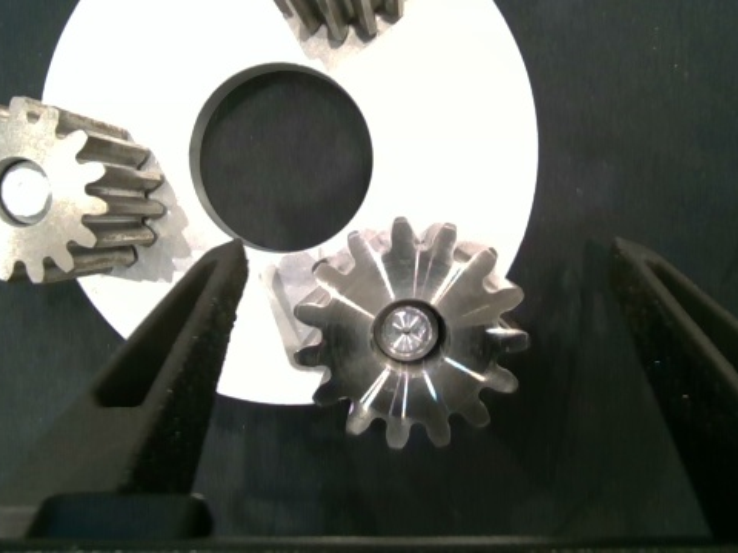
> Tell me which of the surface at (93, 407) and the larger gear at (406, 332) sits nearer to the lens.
The surface at (93, 407).
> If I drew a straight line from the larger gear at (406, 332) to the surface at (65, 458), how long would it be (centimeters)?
About 6.5 centimeters.
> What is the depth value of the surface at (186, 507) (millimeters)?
About 63 millimeters.
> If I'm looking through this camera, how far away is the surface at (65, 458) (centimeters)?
About 7.0 centimeters.
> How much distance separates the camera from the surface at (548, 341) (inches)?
About 5.5 inches.
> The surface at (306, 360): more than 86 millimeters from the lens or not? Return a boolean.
True
